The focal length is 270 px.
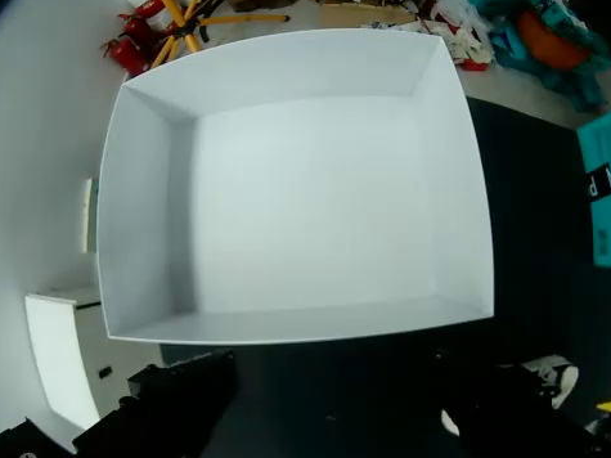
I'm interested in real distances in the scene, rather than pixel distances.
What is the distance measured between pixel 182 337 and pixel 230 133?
0.917ft

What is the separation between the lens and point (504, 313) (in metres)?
0.307

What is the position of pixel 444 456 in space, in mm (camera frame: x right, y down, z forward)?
(223, 372, 287)

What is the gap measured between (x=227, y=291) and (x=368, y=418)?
26.9cm

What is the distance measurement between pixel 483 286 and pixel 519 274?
7.81 inches

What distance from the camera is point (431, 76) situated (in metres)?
0.261

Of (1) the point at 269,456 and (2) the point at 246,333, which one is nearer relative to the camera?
(2) the point at 246,333

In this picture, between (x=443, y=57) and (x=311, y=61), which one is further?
(x=311, y=61)

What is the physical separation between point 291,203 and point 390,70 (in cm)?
21.5

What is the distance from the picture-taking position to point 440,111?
0.849ft

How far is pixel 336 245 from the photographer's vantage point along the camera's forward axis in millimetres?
338

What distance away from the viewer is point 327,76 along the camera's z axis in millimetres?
308

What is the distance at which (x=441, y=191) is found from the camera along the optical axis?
11.27 inches

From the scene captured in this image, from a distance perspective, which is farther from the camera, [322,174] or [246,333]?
[322,174]

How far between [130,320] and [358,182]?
32.5 cm

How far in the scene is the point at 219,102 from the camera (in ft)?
1.136

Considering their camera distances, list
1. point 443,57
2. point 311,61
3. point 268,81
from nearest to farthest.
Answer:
point 443,57
point 311,61
point 268,81

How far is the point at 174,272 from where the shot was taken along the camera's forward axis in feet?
1.167

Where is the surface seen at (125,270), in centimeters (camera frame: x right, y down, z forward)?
(-20.6, 4.0, 25.7)

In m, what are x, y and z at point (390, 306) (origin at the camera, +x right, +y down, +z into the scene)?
(0.097, 0.088, 0.291)

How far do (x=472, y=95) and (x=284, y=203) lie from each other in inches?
53.09

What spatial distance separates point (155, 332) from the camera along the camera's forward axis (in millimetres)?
237

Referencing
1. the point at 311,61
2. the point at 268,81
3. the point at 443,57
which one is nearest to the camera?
the point at 443,57
